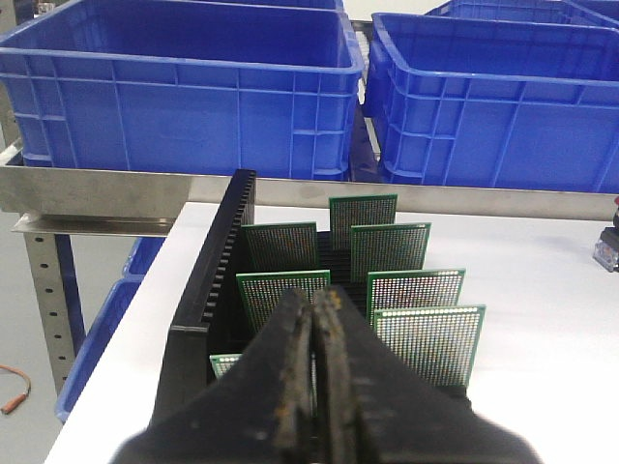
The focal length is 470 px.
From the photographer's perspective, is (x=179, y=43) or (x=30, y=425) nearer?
(x=179, y=43)

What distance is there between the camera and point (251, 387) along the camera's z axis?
0.07 meters

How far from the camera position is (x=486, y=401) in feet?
1.11

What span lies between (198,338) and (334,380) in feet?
0.59

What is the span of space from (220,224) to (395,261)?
14.6 cm

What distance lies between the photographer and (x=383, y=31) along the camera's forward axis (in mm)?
703

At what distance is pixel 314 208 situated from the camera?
621 millimetres

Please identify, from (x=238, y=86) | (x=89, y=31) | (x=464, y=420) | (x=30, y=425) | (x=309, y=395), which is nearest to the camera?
(x=464, y=420)

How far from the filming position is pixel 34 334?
4.833 feet

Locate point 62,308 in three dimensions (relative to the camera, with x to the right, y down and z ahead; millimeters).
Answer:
(-434, 172, 838)

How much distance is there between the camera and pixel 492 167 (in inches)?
24.16

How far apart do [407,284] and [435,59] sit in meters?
0.64

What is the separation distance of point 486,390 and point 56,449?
0.29 m

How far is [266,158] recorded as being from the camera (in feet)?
1.97

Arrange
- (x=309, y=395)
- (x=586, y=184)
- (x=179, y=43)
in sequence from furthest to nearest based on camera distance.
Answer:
(x=179, y=43) > (x=586, y=184) > (x=309, y=395)

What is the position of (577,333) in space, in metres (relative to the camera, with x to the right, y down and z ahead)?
(0.232, 0.106, 0.415)

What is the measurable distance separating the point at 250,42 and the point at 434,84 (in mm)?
387

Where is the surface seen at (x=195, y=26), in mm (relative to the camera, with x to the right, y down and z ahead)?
(-191, -308, 798)

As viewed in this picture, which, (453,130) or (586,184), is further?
(586,184)

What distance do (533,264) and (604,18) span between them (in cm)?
67.7

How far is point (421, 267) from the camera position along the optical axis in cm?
40.0

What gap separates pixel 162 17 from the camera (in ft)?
2.59

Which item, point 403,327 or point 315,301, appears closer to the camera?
point 315,301
